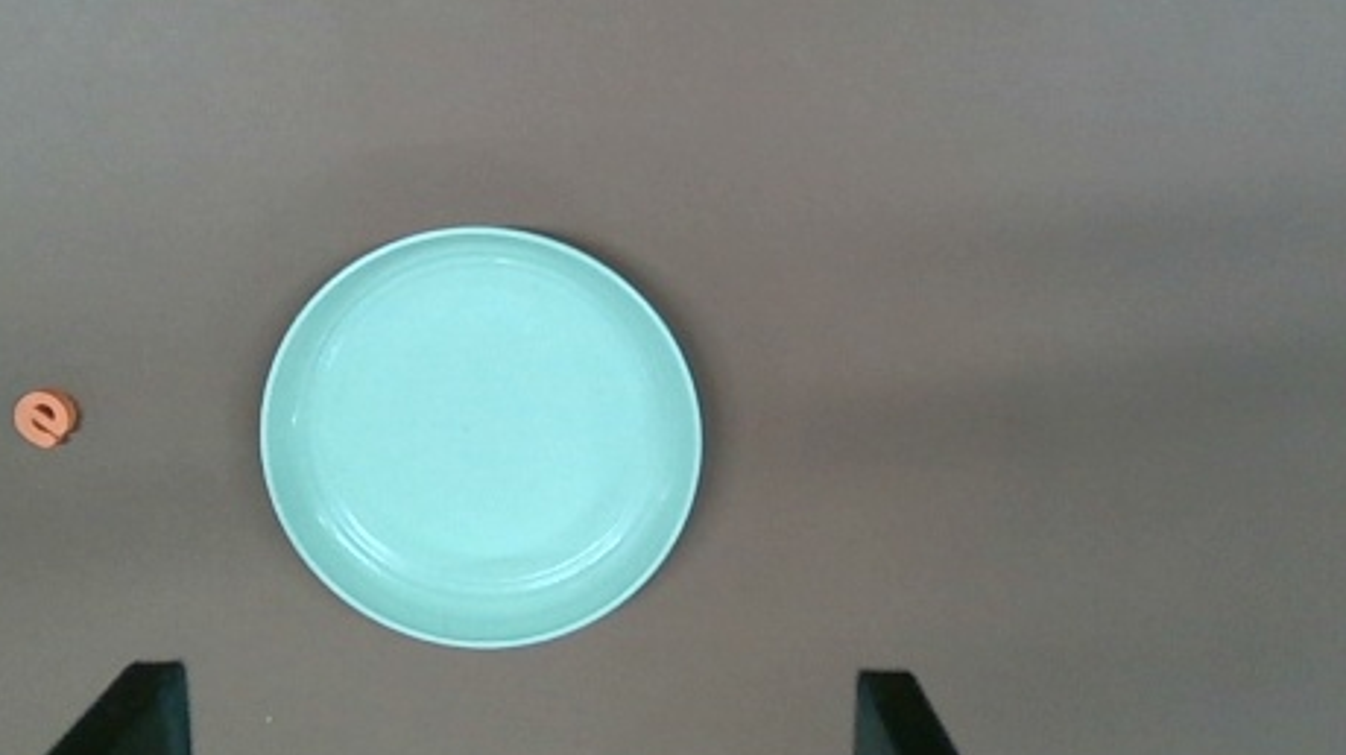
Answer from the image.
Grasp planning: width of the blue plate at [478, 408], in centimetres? 19.8
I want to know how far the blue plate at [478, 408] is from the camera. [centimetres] 52.8
